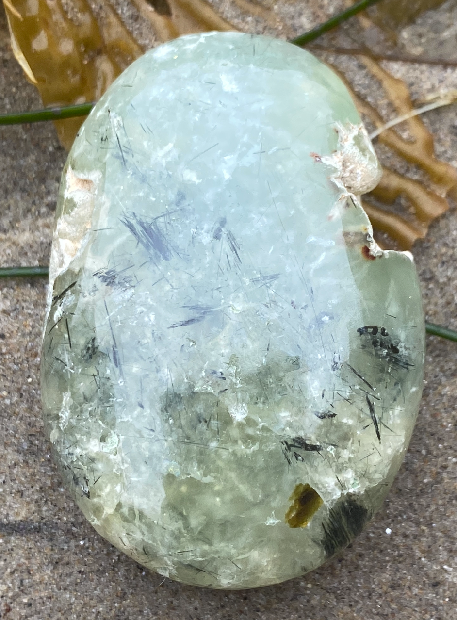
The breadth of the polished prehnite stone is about 4.7cm.
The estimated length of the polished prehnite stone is 7.0cm.
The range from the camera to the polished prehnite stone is 9.0cm.
